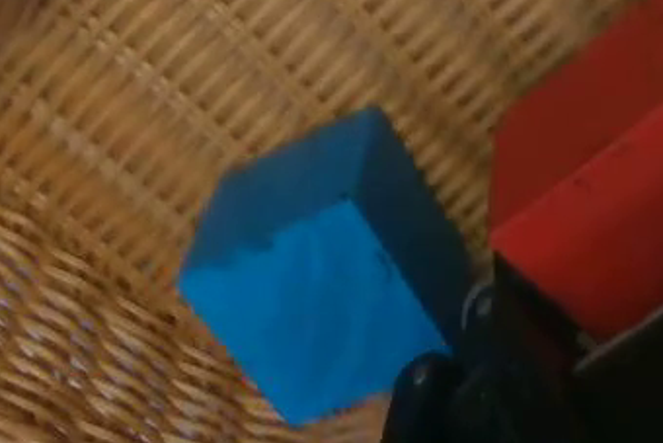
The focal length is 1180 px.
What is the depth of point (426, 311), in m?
0.266
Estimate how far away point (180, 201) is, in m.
0.322
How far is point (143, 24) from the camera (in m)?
0.294
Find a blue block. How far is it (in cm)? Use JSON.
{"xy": [324, 272], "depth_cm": 26.3}
